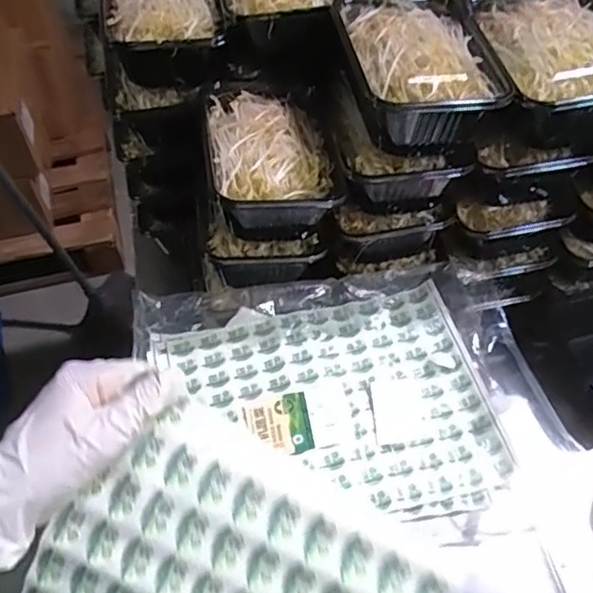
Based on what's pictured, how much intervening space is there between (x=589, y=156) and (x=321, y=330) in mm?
290

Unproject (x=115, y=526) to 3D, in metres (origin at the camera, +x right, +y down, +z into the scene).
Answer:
(-0.099, 0.125, 0.339)

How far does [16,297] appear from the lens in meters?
1.835

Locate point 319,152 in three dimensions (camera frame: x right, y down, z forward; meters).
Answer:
(0.022, -0.135, 0.581)

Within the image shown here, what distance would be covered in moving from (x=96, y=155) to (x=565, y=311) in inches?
65.79

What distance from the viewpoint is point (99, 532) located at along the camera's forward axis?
34.0 cm

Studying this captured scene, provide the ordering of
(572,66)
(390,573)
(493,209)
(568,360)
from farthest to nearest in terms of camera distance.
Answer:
(568,360) → (493,209) → (572,66) → (390,573)

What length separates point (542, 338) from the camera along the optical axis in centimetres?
72.6

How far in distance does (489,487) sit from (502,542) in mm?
42

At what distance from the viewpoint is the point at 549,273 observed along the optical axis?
28.25 inches

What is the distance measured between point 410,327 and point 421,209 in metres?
0.115

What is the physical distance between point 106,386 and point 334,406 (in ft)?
0.842

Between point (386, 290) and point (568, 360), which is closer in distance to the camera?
point (386, 290)

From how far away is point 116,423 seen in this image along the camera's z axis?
32.9cm

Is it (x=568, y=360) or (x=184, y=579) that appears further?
(x=568, y=360)

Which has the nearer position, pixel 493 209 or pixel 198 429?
pixel 198 429

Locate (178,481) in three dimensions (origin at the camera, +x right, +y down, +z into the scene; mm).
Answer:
(-64, 101, 339)

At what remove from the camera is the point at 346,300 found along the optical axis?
2.076ft

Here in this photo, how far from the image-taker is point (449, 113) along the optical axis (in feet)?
1.642

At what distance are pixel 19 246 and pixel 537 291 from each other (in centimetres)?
145.0

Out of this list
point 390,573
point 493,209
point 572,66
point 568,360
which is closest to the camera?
point 390,573

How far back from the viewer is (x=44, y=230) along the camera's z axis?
1.695m

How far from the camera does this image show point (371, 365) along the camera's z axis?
0.586 meters
